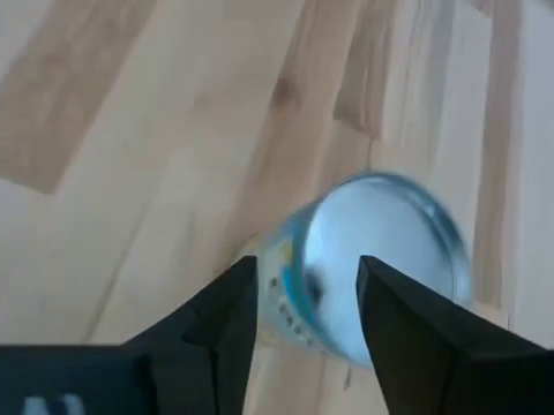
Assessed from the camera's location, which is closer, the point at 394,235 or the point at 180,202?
the point at 394,235

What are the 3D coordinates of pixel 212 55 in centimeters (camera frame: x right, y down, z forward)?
(-4.0, -9.6, 23.6)

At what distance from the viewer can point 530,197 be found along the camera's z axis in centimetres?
30.7

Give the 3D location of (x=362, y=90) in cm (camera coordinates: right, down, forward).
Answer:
(6.2, -8.5, 27.3)

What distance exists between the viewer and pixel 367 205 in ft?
0.446

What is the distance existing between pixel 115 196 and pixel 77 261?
0.120ft

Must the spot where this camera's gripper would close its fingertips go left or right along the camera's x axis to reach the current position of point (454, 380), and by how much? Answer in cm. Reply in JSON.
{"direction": "right", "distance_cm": 1.9}

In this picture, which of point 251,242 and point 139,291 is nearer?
point 139,291

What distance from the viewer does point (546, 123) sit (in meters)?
0.342

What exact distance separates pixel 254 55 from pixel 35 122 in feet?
0.446

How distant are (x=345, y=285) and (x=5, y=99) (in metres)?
0.189

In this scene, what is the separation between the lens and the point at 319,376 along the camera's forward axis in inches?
8.00

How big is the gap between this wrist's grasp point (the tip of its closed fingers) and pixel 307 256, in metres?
0.014

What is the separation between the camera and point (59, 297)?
6.69 inches

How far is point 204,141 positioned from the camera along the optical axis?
0.218 m

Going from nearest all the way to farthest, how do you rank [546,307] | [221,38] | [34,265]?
[34,265]
[221,38]
[546,307]

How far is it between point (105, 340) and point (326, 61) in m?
0.224

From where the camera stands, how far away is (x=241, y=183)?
0.219m

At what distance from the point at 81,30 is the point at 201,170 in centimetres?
10.4

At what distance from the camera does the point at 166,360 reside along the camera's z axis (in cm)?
3.7

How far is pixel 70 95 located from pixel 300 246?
15.7 cm

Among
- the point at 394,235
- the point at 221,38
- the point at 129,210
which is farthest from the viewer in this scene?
the point at 221,38

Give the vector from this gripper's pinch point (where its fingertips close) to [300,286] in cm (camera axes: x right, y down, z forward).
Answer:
(-0.1, 0.6, 1.1)

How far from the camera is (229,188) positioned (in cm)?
21.5

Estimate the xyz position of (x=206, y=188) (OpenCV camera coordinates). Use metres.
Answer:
(-0.040, -0.011, 0.210)

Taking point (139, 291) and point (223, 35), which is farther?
point (223, 35)

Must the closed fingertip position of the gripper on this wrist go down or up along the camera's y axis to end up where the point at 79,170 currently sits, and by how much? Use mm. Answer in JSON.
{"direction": "up", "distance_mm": 38}
